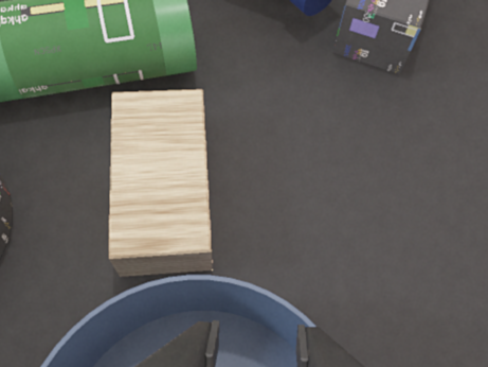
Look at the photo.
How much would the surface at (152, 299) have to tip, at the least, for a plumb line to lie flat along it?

0 degrees

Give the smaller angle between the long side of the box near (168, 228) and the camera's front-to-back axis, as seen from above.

8 degrees

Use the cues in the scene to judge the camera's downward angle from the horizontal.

65 degrees

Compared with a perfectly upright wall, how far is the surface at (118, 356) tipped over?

90 degrees

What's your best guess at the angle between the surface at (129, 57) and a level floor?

68 degrees

